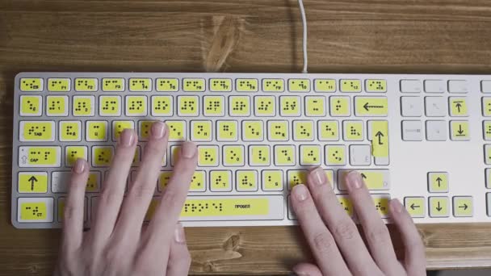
Input: Tell me the distance from the camera to the spacebar.
Output: 0.506 meters
Input: What is the depth value of point column 471, row 24?
Output: 0.544 meters
Input: camera to the yellow keyboard key at pixel column 39, row 156 distance pls
Output: 0.501 meters
